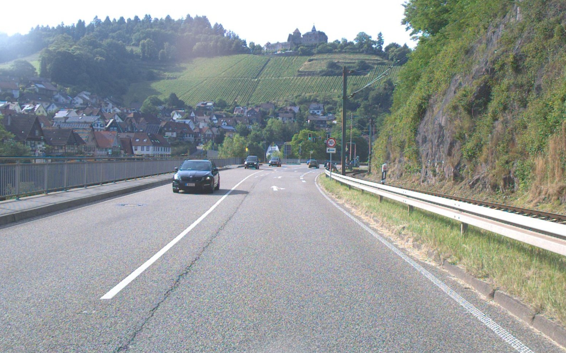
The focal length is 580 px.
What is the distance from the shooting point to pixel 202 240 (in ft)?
36.4

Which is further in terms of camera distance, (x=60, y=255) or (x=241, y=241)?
(x=241, y=241)

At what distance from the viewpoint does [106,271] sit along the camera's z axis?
8137mm

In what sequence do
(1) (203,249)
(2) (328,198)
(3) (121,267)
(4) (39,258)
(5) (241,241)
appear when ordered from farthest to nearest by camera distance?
(2) (328,198)
(5) (241,241)
(1) (203,249)
(4) (39,258)
(3) (121,267)

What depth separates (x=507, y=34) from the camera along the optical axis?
31329 mm

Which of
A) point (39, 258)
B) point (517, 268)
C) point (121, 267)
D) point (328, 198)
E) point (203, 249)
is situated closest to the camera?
point (517, 268)

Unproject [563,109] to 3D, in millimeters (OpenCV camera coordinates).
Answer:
(11359, -2572, 23196)

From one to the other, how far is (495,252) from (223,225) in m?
7.45

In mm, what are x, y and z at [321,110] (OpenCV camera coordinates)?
(2429, -3960, 36538)

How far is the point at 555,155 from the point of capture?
75.1 ft

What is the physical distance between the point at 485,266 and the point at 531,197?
18.7 m

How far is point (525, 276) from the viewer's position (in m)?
6.29

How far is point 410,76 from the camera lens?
61.2m

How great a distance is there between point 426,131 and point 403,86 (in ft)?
64.3

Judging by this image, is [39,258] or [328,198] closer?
[39,258]

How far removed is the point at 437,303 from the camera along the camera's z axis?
6355 mm

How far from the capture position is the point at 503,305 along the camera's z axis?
20.2ft

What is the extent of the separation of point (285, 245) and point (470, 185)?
2369cm

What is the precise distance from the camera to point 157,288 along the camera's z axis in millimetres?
6992

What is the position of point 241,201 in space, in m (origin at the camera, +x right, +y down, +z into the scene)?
(-1.53, 0.87, 21.65)

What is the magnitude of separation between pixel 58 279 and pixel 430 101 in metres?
37.4

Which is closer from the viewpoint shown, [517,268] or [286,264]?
[517,268]

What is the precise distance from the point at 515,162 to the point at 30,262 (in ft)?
79.0
